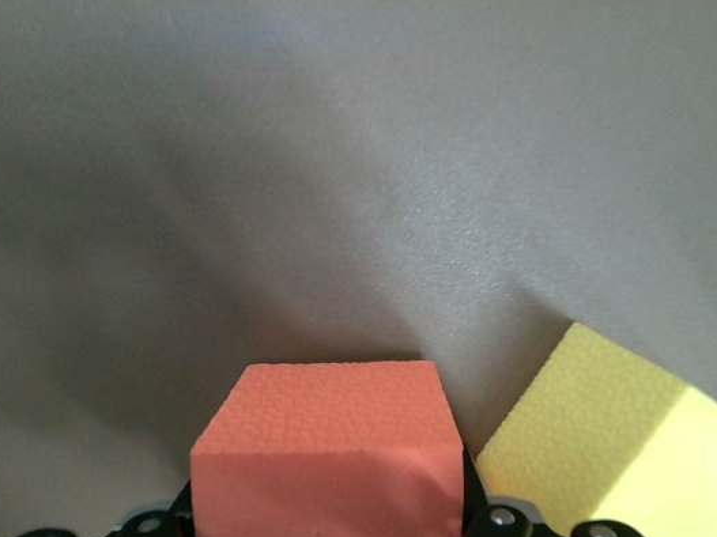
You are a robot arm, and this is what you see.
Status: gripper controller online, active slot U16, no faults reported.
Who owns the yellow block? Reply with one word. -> Unknown
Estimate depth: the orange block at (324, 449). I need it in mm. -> It's about 112mm away.
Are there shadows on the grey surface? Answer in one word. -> Yes
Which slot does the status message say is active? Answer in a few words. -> Slot U16
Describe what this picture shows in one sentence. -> A red-orange foam-like block and a tilted yellow one sit at the bottom of the view, with black parts of a gripper around them, against a plain grey surface.
